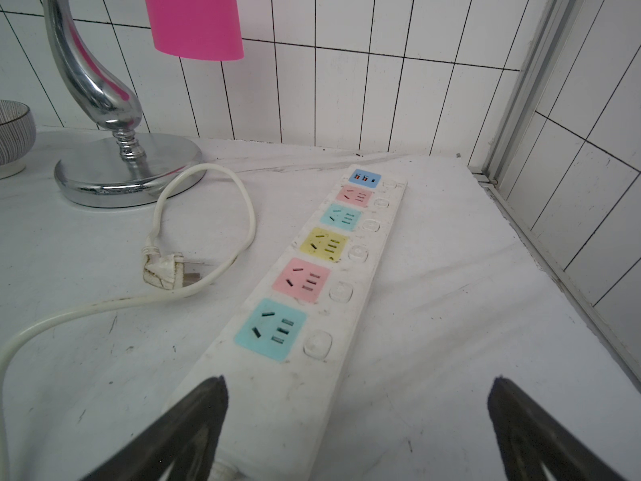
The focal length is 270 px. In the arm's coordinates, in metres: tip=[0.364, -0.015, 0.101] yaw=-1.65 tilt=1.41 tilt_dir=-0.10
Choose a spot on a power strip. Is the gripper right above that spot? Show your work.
Power strip: pixel (279, 351)
Going straight down, the gripper lands at: (347, 477)
Error right in the image ~ -0.044 m
Error up in the image ~ 0.047 m
Image right, in the arm's axes = (cos(yaw), sin(yaw)) = (cos(-1.65), sin(-1.65)) = (-0.079, -0.997)
Image up, in the arm's axes = (-sin(yaw), cos(yaw)) = (0.997, -0.079)
Move = error right * image right + error up * image up = -0.044 * (-0.079, -0.997) + 0.047 * (0.997, -0.079) = (0.050, 0.040) m
Target = tip + move = (0.364, -0.015) + (0.050, 0.040) = (0.414, 0.025) m
Distance to move = sqrt(0.050**2 + 0.040**2) = 0.064 m
Lined up (within 0.02 m)? 0.064 >= 0.02, so no
